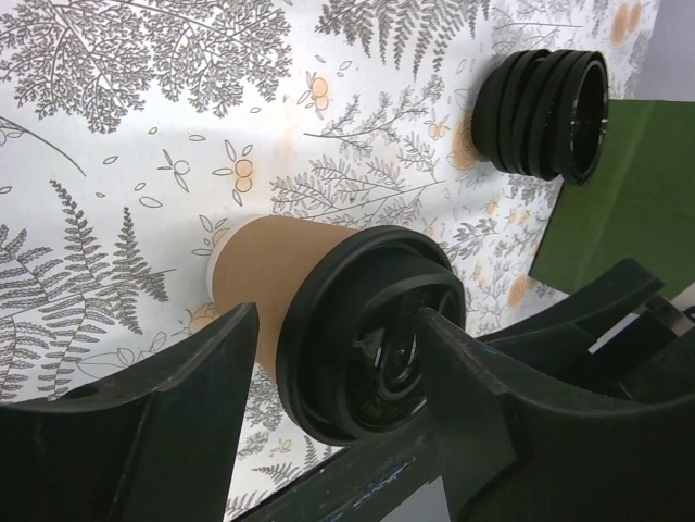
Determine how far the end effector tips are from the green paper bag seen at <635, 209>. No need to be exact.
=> around 411 mm
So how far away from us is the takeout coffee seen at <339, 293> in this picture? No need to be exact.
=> around 141 mm
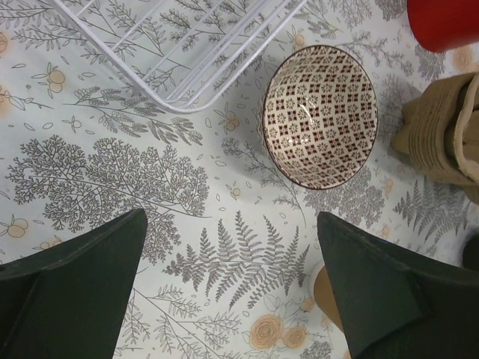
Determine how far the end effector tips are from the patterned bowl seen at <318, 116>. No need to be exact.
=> around 187 mm
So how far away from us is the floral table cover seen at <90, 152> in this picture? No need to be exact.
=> around 234 mm
